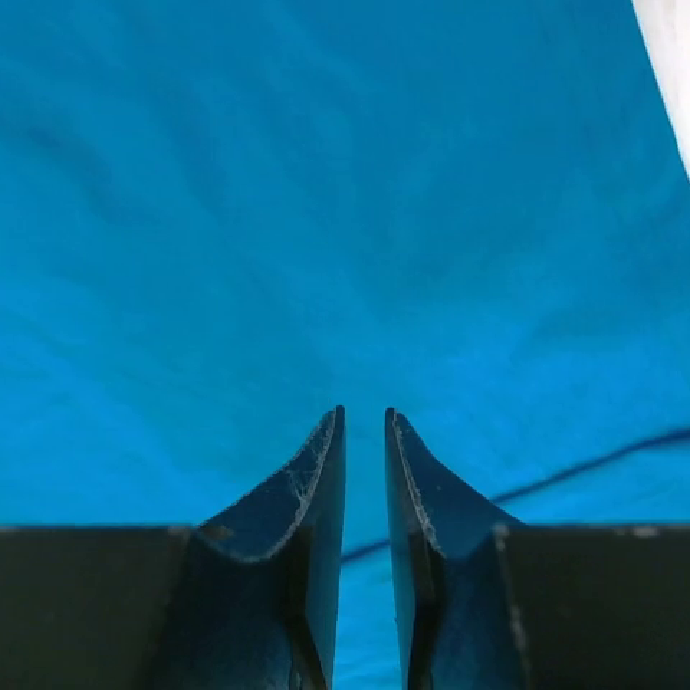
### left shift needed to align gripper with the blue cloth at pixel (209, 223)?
Yes.

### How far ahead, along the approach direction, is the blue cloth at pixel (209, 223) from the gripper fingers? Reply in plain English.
The forward offset of the blue cloth at pixel (209, 223) from the gripper's fingertips along the approach axis is 5.8 cm.

